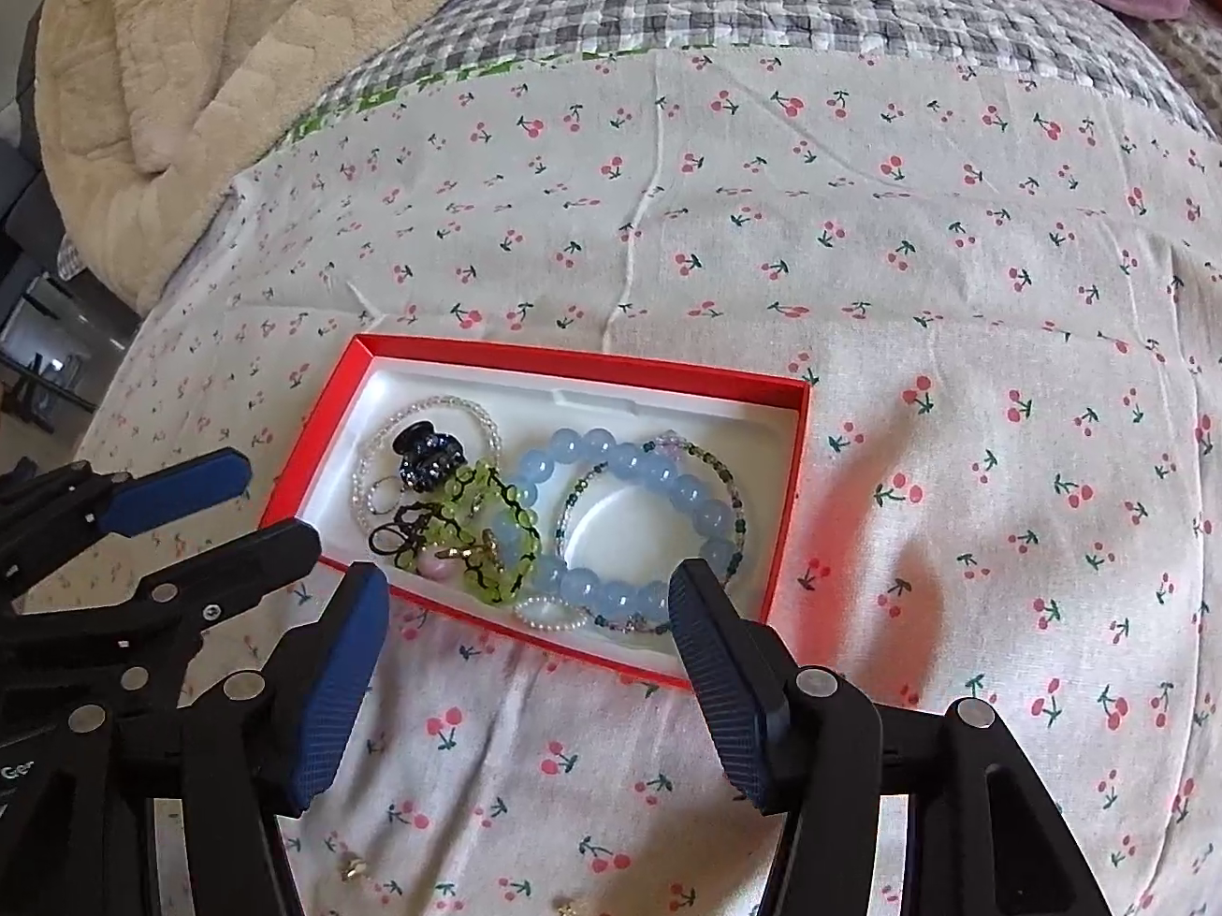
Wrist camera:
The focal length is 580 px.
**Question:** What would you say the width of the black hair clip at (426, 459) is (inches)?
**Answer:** 0.9 in

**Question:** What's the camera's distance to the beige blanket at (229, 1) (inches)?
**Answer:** 19.9 in

